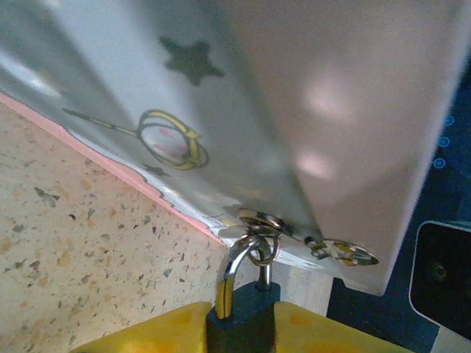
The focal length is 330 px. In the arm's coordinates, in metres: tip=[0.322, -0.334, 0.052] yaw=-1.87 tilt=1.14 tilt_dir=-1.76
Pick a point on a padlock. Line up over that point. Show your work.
Padlock: at (239, 321)
Spot straight below the gripper: (131, 284)
Error right in the image ~ -0.010 m, after correcting for the viewing angle (in raw pixels, the point is right of the landing spot)
Error up in the image ~ 0.009 m, after correcting for the viewing angle (in raw pixels, the point is below the landing spot)
Image right, in the arm's axes = (cos(yaw), sin(yaw)) = (cos(-1.87), sin(-1.87)) = (-0.295, -0.956)
Image up, in the arm's axes = (-sin(yaw), cos(yaw)) = (0.956, -0.295)
Move = error right * image right + error up * image up = -0.010 * (-0.295, -0.956) + 0.009 * (0.956, -0.295) = (0.012, 0.007) m
New position = tip + move = (0.322, -0.334) + (0.012, 0.007) = (0.334, -0.327) m
Length of the move = sqrt(0.012**2 + 0.007**2) = 0.014 m
Lined up to begin with (within 0.02 m)? 0.014 < 0.02, so yes
